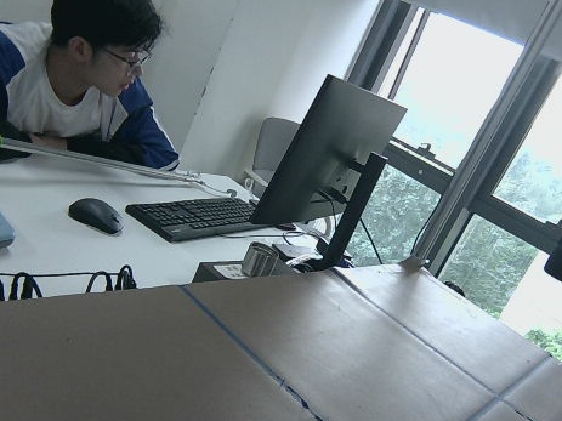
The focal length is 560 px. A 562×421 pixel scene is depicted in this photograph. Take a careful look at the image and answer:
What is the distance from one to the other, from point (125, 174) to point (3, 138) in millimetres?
364

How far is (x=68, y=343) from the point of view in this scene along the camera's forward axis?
0.604 m

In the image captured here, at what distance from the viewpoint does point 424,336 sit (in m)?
1.033

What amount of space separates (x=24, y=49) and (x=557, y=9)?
1.174 metres

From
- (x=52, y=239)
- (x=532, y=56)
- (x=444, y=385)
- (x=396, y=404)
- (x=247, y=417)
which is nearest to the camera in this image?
(x=247, y=417)

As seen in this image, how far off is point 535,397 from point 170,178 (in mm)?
1036

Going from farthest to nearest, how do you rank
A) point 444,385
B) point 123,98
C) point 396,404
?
point 123,98, point 444,385, point 396,404

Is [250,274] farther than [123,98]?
No

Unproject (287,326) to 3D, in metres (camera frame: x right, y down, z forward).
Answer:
(0.009, 0.176, 0.844)

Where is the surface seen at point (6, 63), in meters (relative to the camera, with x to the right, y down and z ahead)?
(-0.574, -0.307, 1.234)

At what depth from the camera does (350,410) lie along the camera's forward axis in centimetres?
70.3

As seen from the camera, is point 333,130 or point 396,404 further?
point 333,130

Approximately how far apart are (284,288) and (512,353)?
1.755 feet

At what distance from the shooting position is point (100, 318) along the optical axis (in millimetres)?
671

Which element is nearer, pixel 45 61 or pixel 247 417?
pixel 247 417

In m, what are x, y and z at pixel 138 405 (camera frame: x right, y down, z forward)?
(-0.141, 0.195, 0.561)

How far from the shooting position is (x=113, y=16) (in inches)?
47.87

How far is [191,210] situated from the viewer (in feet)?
4.451

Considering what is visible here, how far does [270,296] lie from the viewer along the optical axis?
915mm

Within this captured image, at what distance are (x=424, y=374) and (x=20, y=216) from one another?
29.59 inches

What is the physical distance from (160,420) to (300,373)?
235 millimetres

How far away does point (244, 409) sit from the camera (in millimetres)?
620

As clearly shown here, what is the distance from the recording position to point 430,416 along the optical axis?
0.768 metres
